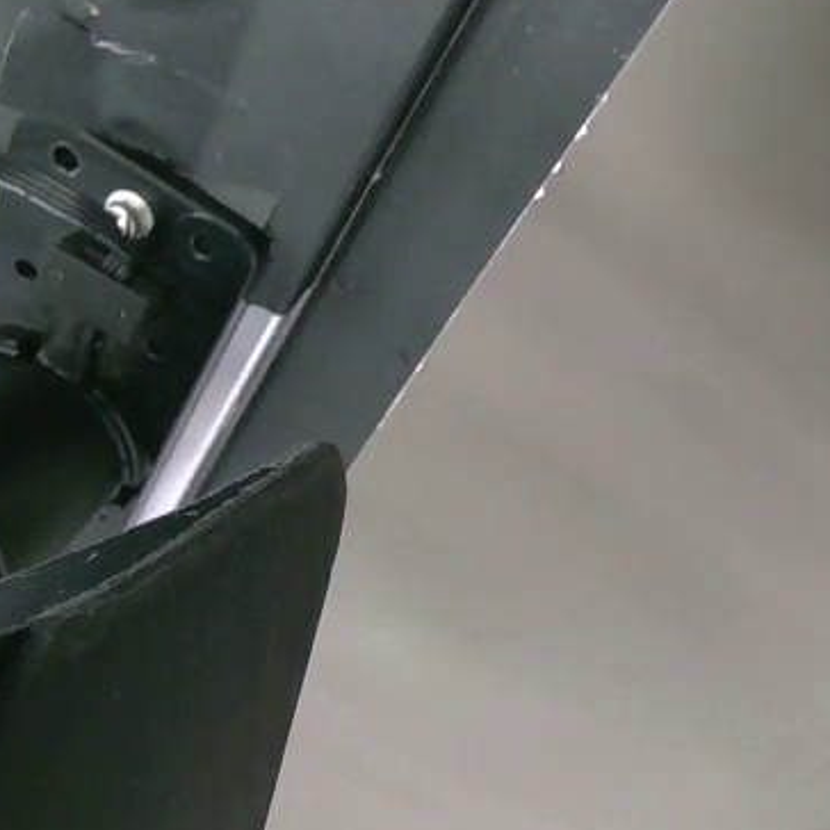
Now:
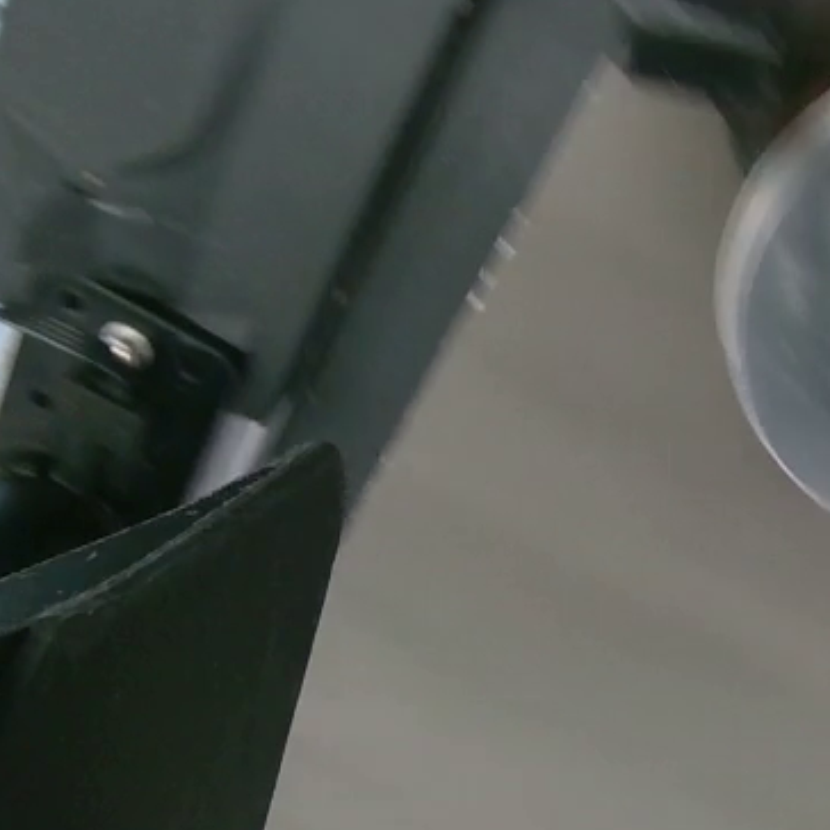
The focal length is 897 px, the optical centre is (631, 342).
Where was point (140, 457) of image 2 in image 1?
[137, 342]
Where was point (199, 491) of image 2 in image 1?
[208, 393]
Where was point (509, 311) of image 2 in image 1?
[577, 210]
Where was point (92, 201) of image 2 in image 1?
[91, 38]
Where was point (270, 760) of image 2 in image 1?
on the gripper
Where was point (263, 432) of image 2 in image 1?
[284, 320]
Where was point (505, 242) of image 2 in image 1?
[583, 131]
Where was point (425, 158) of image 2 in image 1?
[490, 19]
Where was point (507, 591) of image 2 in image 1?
[540, 520]
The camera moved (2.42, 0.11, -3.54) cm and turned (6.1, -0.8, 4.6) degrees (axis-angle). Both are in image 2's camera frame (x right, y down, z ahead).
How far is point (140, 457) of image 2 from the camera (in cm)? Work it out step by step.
In image 1: (137, 342)
Lens distortion: small
Without the rotation = (137, 342) rotated by (-6.1, 0.8, -4.6) degrees = (155, 477)
Shift in y = 477 − 457 = 20 px
Pixels from centre = 477 − 342 = 135 px
Depth = (focal length × move down − pixels from centre × move ahead) ÷ shift = (897 × 0.11 − 135 × (-3.54)) ÷ 20 = (98.67 − (-477.9)) ÷ 20 = 576.57 ÷ 20 = 28.8 cm
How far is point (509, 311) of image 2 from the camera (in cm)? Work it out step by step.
In image 1: (577, 210)
Lens distortion: small
Without the rotation = (577, 210) rotated by (-6.1, 0.8, -4.6) degrees = (584, 311)
Shift in x = 584 − 509 = 75 px
Pixels from centre = 584 − 631 = -47 px
Depth = (focal length × move right − pixels from centre × move ahead) ÷ shift = (897 × 2.42 − (-47) × (-3.54)) ÷ 75 = (2170.74 − 166.38) ÷ 75 = 2004.36 ÷ 75 = 26.7 cm
